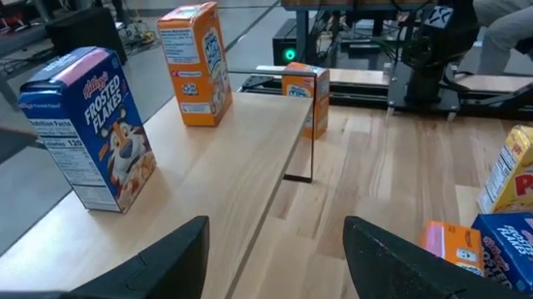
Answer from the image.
Is the orange cereal box @ (x=451, y=241) left or right of the robot hand?
(A) left
(B) right
B
side-to-side offset of the blue box @ (x=77, y=100) from fingertips
(A) 132 millimeters to the left
(B) 132 millimeters to the right
A
I want to know the distance between the gripper fingertips and the yellow cereal box @ (x=522, y=187).
(A) 634 millimeters
(B) 394 millimeters
B
Distance the end effector must still advance to draw even with the blue box @ (x=77, y=100)?
(A) 125 millimeters
(B) 69 millimeters
(C) 38 millimeters
A
